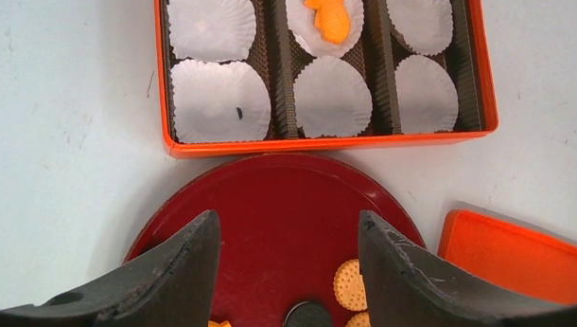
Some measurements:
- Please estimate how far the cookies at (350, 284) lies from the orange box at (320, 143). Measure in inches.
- 5.5 in
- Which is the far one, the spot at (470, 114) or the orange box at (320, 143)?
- The spot at (470, 114)
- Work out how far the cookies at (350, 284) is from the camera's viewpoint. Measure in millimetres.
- 384 mm
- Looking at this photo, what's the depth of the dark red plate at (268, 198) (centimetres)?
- 38.1 cm
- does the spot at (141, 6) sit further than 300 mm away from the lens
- Yes
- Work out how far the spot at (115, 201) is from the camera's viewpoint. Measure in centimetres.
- 34.7 cm
